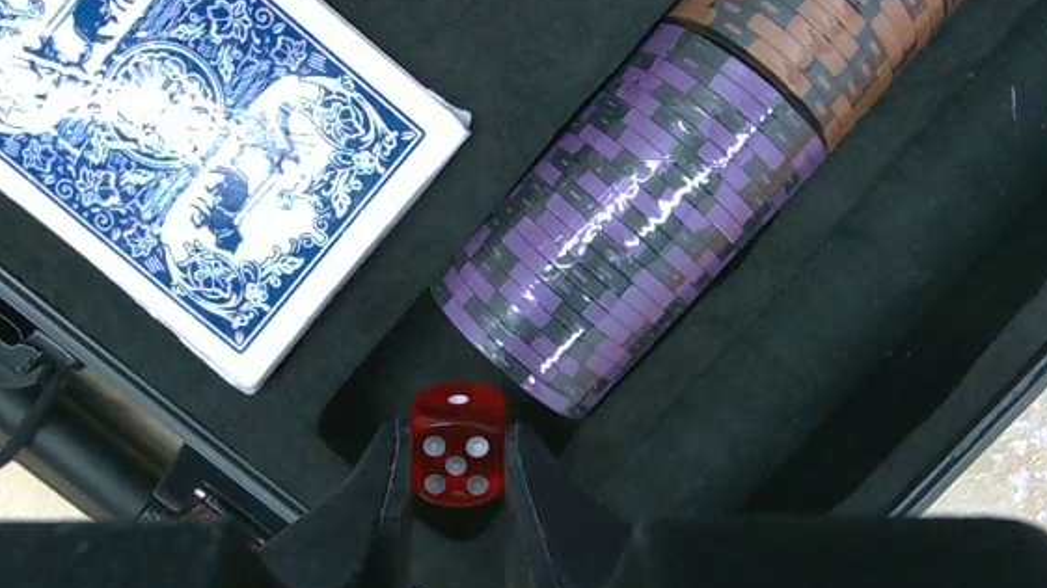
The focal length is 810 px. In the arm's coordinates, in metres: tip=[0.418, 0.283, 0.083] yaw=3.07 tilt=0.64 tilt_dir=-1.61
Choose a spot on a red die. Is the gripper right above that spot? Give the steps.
Red die: pixel (457, 462)
Where the gripper would land: (461, 433)
Offset right in the image ≈ -0.001 m
Offset up in the image ≈ -0.002 m
Image right, in the arm's axes = (cos(yaw), sin(yaw)) = (cos(3.07), sin(3.07)) = (-0.997, 0.072)
Image up, in the arm's axes = (-sin(yaw), cos(yaw)) = (-0.072, -0.997)
Move = offset right × image right + offset up × image up = -0.001 × (-0.997, 0.072) + (-0.002) × (-0.072, -0.997) = (0.001, 0.002) m
New position = tip + move = (0.418, 0.283) + (0.001, 0.002) = (0.419, 0.285) m
Distance to move = √(0.001² + 0.002²) = 0.002 m
Lined up (within 0.02 m)? 0.002 < 0.02, so yes
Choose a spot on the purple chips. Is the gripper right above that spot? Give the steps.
Purple chips: pixel (621, 226)
Where the gripper would land: (461, 433)
Offset right in the image ≈ 0.027 m
Offset up in the image ≈ 0.038 m
Image right, in the arm's axes = (cos(yaw), sin(yaw)) = (cos(3.07), sin(3.07)) = (-0.997, 0.072)
Image up, in the arm's axes = (-sin(yaw), cos(yaw)) = (-0.072, -0.997)
Move = offset right × image right + offset up × image up = 0.027 × (-0.997, 0.072) + 0.038 × (-0.072, -0.997) = (-0.030, -0.036) m
New position = tip + move = (0.418, 0.283) + (-0.030, -0.036) = (0.388, 0.247) m
Distance to move = √((-0.030)² + (-0.036)²) = 0.047 m
Lined up (within 0.02 m)? 0.047 ≥ 0.02, so no
